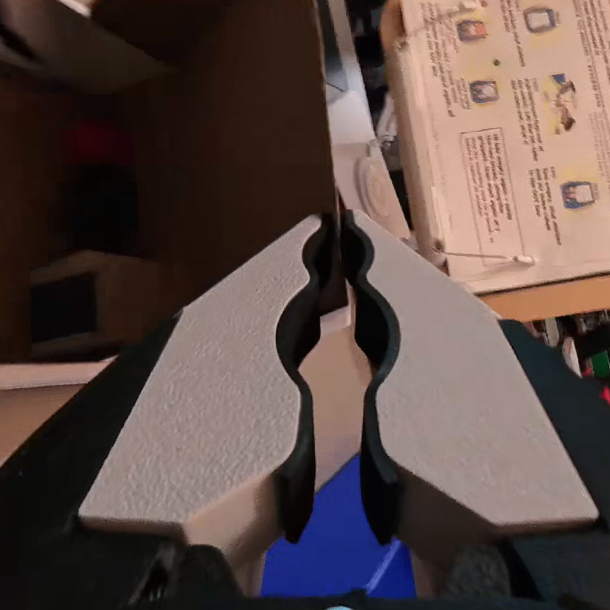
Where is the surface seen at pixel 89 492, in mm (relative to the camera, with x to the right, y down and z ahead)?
(-26, 22, 70)

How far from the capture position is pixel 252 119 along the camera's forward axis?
196 millimetres

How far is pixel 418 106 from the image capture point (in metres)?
0.483

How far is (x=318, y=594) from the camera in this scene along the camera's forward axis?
10.93 inches

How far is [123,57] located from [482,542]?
0.259 meters

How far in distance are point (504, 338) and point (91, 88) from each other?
26.3cm

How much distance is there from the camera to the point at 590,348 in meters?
3.231

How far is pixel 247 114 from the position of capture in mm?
199

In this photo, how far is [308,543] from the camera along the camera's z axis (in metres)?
0.334

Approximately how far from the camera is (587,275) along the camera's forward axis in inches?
18.84

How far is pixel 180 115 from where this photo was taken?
0.243 meters

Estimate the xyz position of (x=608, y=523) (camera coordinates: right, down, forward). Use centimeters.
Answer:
(3.6, 2.5, 6.4)

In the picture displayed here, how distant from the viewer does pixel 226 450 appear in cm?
7.4

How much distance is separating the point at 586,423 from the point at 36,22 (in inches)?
7.99

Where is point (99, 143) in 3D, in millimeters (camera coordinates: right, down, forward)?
(-101, -82, 273)
